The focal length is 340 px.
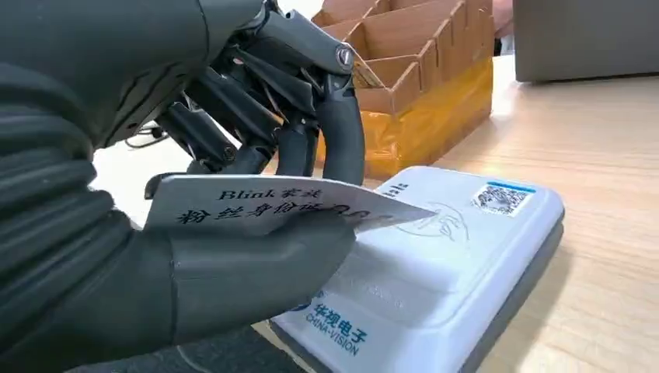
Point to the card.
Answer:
[273, 203]

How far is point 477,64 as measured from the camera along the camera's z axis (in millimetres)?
269

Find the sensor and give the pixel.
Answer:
[466,257]
